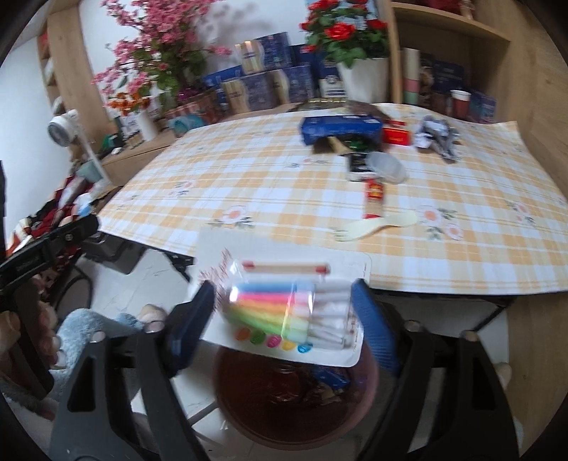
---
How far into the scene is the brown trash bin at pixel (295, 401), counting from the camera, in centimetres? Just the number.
37.4

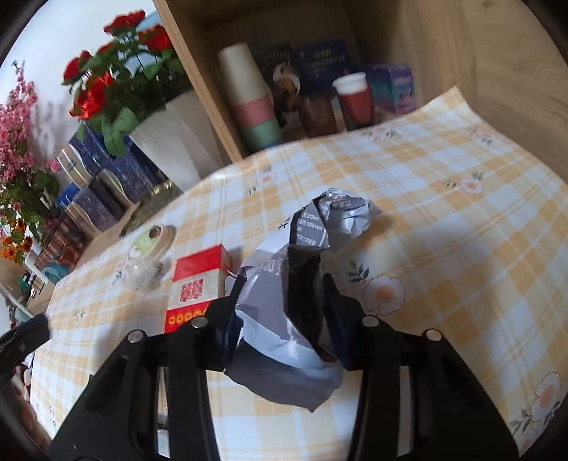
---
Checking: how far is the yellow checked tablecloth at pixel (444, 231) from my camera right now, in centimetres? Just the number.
15.1

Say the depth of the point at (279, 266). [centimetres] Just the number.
9.5

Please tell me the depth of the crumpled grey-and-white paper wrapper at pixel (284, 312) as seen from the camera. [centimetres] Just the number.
7.8

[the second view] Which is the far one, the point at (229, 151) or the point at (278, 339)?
point at (229, 151)

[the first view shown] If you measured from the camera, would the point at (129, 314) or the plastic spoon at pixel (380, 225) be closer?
plastic spoon at pixel (380, 225)

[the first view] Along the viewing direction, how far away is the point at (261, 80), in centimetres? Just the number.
73.6

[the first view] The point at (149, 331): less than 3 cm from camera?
No.

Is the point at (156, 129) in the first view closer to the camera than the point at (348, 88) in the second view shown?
No.

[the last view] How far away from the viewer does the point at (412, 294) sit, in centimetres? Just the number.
12.7

